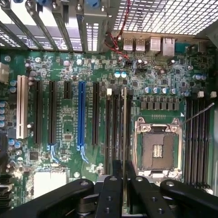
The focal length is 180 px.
Q: Please report the distance between the lens and the CPU socket at <157, 147>. [cm] No need to be exact.
A: The range from the camera to the CPU socket at <157, 147> is 27cm.
Q: In terms of distance from the camera, by what margin does the spot at pixel <27, 84> exceed the spot at pixel <112, 13>? [cm] No need to be exact.
A: Compared with the spot at pixel <112, 13>, the spot at pixel <27, 84> is farther from the lens by 7cm.
Q: Depth estimate for the spot at pixel <202, 22>, please. [cm] No need to be exact.
A: From the lens, the spot at pixel <202, 22> is about 20cm away.
